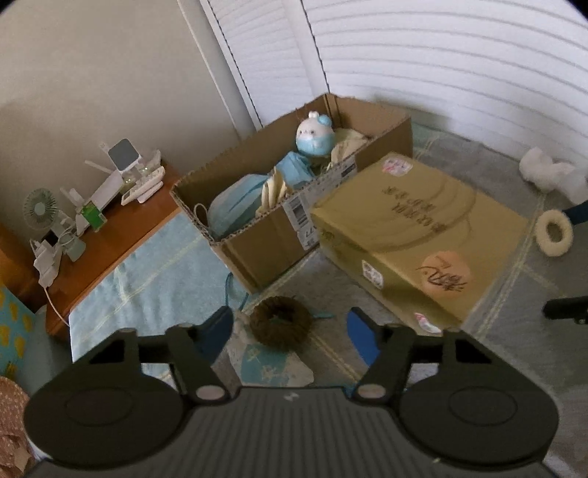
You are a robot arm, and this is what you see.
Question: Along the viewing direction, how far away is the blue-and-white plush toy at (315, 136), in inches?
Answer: I'd estimate 11.2 inches.

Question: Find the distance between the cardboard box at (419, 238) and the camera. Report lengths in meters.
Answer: 0.148 meters from the camera.

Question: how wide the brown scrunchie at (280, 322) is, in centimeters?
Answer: 4.2 centimeters or so.

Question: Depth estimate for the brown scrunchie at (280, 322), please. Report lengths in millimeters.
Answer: Estimated at 189 millimeters.

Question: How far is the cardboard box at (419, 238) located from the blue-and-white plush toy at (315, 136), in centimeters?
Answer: Close to 18.7 centimeters.

